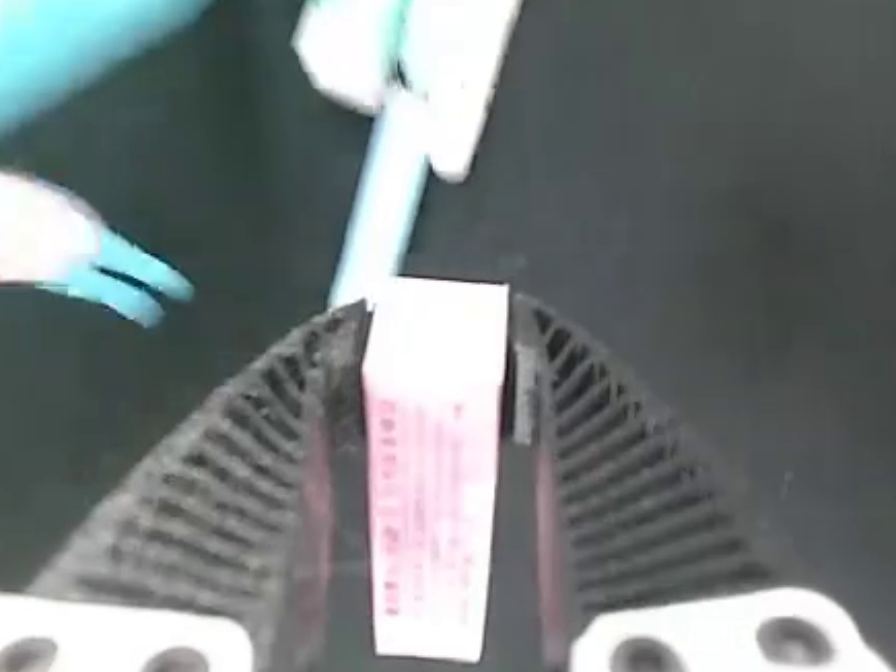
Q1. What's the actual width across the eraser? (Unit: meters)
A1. 0.018 m

